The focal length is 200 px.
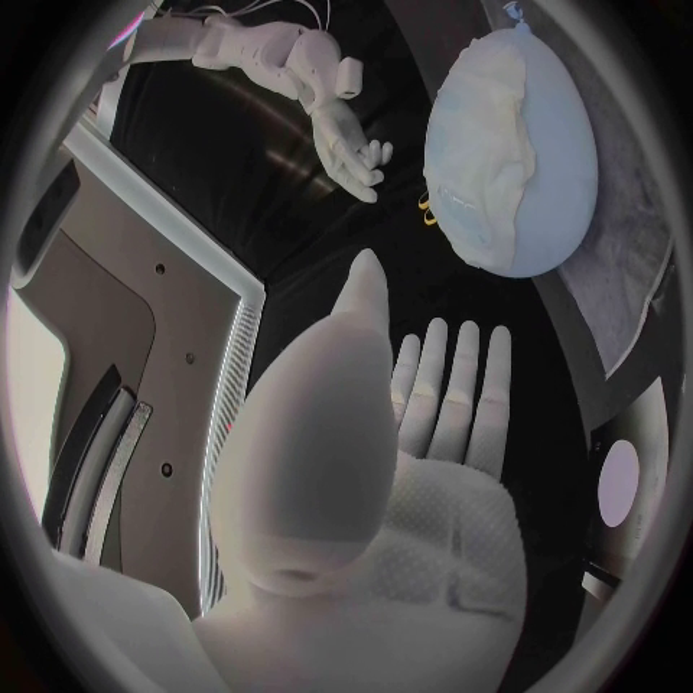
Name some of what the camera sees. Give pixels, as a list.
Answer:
- white sheet face mask (484, 145)
- pale blue balloon (565, 202)

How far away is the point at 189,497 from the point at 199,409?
447 millimetres

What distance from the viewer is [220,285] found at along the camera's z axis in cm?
128.6

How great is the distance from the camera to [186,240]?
3.790 ft

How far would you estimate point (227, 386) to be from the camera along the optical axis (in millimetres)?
1141

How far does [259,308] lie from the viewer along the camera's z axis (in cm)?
143.2

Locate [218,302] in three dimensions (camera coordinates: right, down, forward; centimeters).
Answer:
(-97.1, -26.8, 125.2)

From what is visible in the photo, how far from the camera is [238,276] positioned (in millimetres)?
1362

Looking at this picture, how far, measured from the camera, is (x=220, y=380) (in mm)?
1132

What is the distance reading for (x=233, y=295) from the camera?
134.0 centimetres

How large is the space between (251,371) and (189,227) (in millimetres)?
1106

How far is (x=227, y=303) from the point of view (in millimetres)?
1295

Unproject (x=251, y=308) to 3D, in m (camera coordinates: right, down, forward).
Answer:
(-0.751, -0.243, 1.390)
